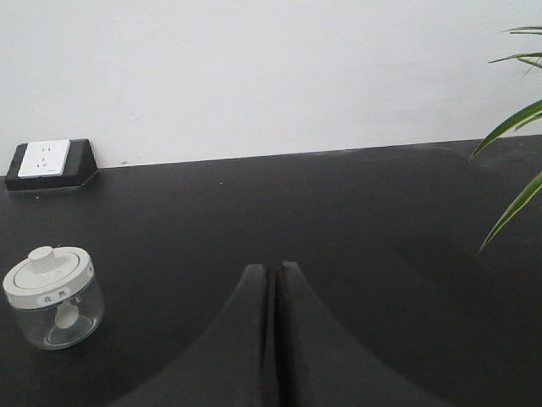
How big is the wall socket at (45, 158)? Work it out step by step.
Physical span ≈ 8.9 cm
Opposite edges: (22, 160), (66, 157)
Span in the image = √((66 − 22)² + (160 − 157)²) = 44 px
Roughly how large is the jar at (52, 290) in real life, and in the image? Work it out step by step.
Physical span ≈ 10.3 cm
Opposite edges: (38, 247), (71, 345)
Span in the image = √((71 − 38)² + (345 − 247)²) = 103 px
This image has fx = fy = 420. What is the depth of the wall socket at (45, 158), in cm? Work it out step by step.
Distance = focal length × physical span ÷ span in the image = 420 × 8.9 ÷ 44 = 85.0 cm
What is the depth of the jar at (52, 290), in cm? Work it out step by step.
Distance = focal length × physical span ÷ span in the image = 420 × 10.3 ÷ 103 = 42.0 cm
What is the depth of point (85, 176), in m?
0.841
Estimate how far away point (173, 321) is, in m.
0.451
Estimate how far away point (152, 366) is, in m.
0.399
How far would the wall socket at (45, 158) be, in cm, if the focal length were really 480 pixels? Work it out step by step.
Distance = focal length × physical span ÷ span in the image = 480 × 8.9 ÷ 44 = 97.1 cm
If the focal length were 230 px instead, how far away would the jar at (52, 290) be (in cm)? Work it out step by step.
Distance = focal length × physical span ÷ span in the image = 230 × 10.3 ÷ 103 = 23.0 cm
